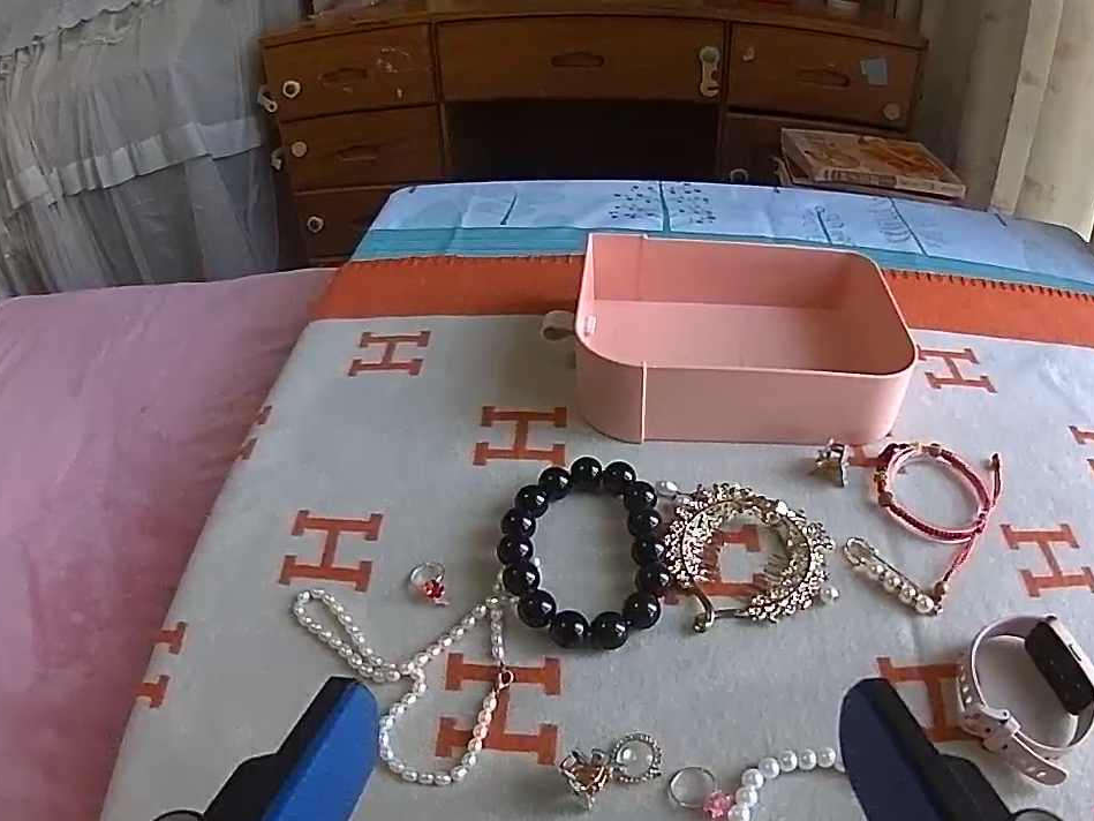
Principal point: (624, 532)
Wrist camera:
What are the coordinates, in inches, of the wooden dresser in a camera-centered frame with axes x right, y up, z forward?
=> (-16.9, 27.8, 43.4)
